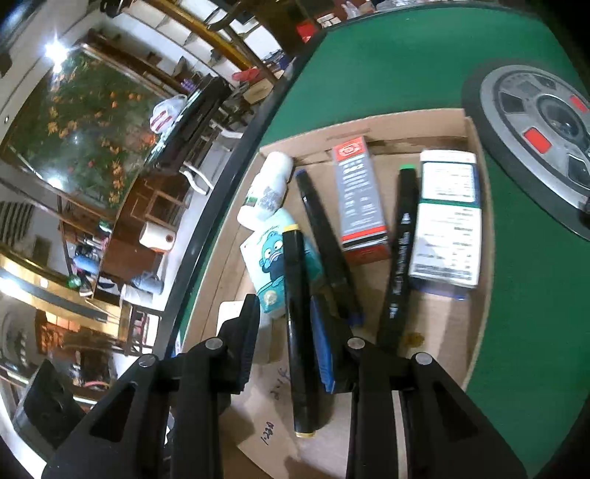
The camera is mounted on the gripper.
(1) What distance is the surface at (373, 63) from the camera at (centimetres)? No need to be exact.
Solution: 22
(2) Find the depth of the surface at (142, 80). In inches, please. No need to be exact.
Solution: 73
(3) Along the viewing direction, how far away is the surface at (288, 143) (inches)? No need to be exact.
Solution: 8
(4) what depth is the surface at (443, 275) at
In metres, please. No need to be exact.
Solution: 0.08
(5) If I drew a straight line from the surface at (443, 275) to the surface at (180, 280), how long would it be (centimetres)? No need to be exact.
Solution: 31
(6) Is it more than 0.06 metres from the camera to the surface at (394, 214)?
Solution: yep
